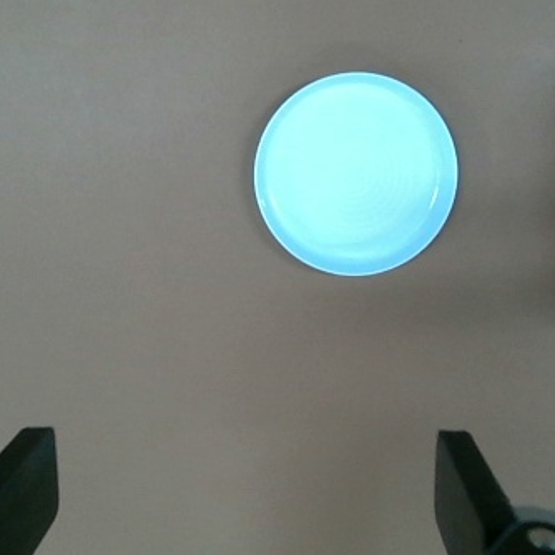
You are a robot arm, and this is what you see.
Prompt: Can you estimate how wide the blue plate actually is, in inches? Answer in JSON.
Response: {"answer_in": 7.3}

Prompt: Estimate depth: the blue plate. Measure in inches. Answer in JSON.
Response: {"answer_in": 23.7}

